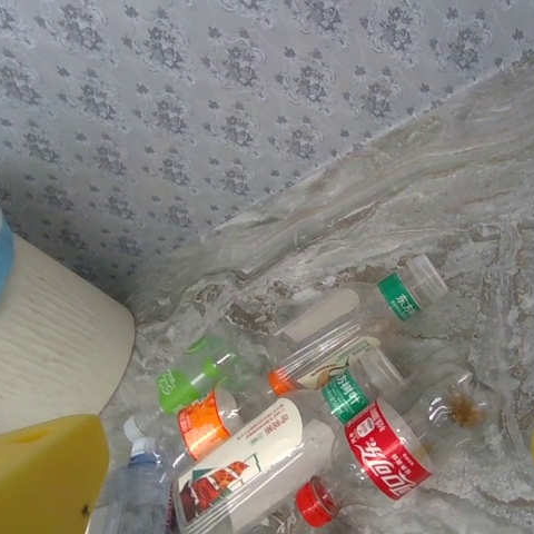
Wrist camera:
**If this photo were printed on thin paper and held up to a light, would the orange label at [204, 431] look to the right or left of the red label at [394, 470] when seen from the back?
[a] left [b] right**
[b] right

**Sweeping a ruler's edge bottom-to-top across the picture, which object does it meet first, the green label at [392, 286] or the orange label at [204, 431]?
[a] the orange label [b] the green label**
[a] the orange label

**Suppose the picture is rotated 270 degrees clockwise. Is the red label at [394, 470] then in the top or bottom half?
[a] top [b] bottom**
[a] top

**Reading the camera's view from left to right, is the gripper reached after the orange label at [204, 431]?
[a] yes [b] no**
[a] yes

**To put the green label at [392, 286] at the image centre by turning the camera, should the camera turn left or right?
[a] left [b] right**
[b] right

